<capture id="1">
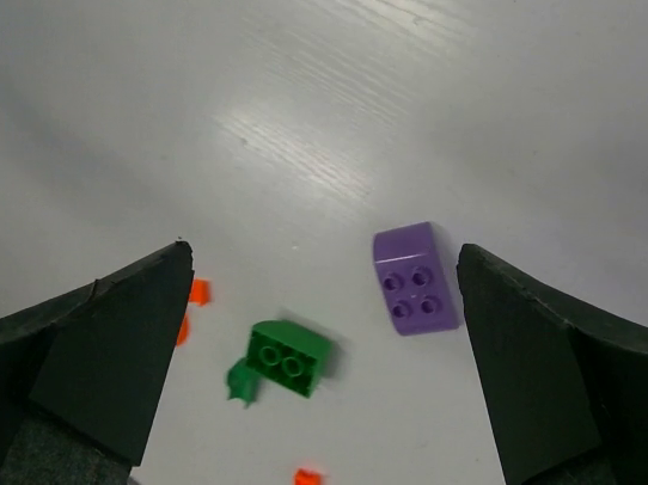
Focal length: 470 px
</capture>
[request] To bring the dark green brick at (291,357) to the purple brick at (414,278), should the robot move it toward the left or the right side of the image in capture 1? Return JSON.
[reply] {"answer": "right"}
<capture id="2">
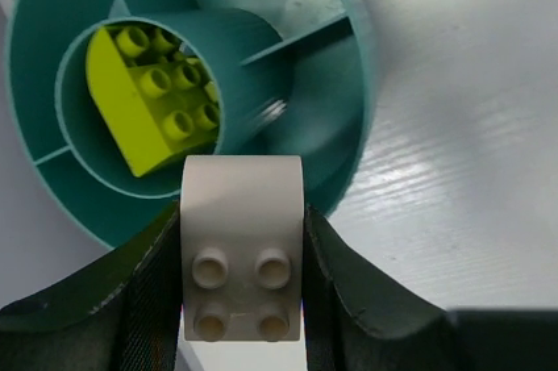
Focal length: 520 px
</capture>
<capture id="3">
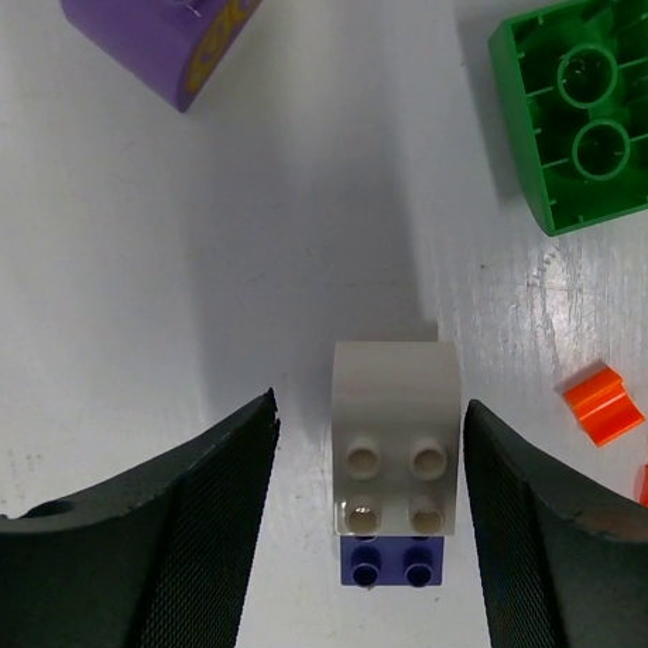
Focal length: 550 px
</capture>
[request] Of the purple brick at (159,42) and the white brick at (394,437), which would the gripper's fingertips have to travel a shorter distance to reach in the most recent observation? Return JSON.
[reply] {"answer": "white brick"}
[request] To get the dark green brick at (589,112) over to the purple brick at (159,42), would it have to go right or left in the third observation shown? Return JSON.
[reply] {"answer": "left"}
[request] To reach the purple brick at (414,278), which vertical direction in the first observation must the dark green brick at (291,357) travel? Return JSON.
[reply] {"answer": "up"}
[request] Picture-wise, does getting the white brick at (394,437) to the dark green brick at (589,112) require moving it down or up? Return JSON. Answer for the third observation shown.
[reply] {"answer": "up"}
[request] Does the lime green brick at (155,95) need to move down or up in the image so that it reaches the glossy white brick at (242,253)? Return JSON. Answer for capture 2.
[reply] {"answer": "down"}
